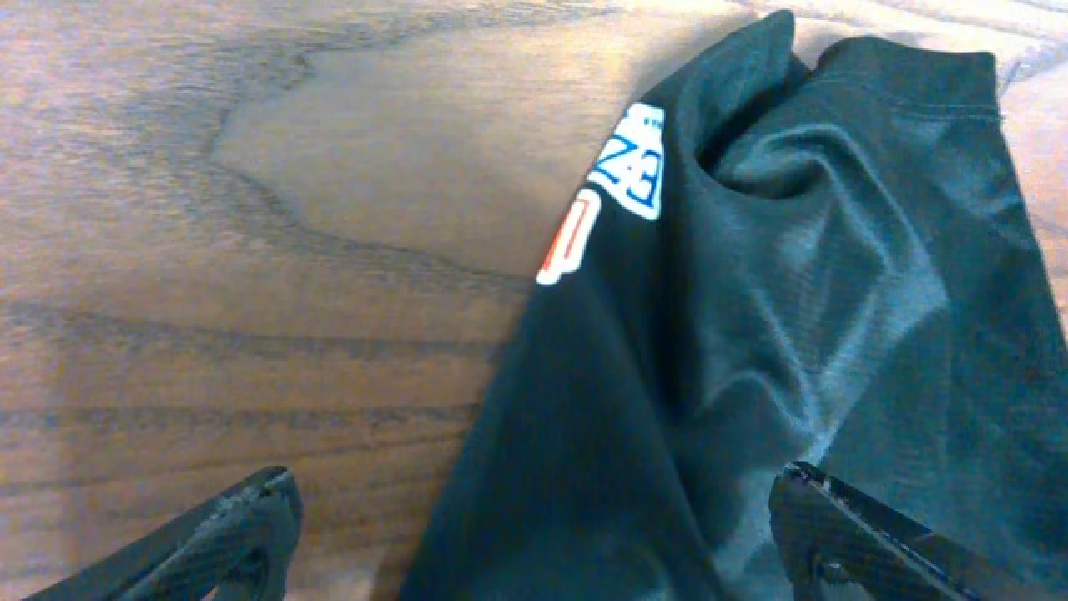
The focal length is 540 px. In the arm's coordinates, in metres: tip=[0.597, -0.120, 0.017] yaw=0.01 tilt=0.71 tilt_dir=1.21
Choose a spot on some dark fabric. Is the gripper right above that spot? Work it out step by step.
Dark fabric: at (810, 323)
Where the gripper would land: (504, 479)
Gap right in the image: about 0.078 m
Gap up in the image: about 0.037 m
Image right, in the arm's axes = (cos(yaw), sin(yaw)) = (cos(0.01), sin(0.01)) = (1.000, 0.010)
Image up, in the arm's axes = (-sin(yaw), cos(yaw)) = (-0.010, 1.000)
Move = gap right * image right + gap up * image up = 0.078 * (1.000, 0.010) + 0.037 * (-0.010, 1.000) = (0.078, 0.038) m
Target = tip + move = (0.597, -0.120) + (0.078, 0.038) = (0.675, -0.082) m
Length of the move = sqrt(0.078^2 + 0.038^2) = 0.087 m
Lined up (within 0.02 m)? 0.087 >= 0.02, so no
